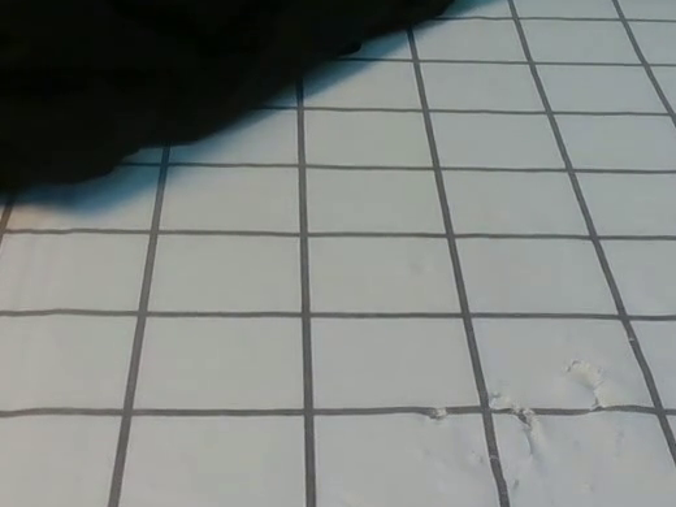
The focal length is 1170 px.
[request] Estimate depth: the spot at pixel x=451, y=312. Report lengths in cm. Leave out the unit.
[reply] 34.9
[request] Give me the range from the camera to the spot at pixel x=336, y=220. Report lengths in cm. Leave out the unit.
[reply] 38.4
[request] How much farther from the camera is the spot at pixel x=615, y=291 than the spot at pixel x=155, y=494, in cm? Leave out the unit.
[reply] 7.0
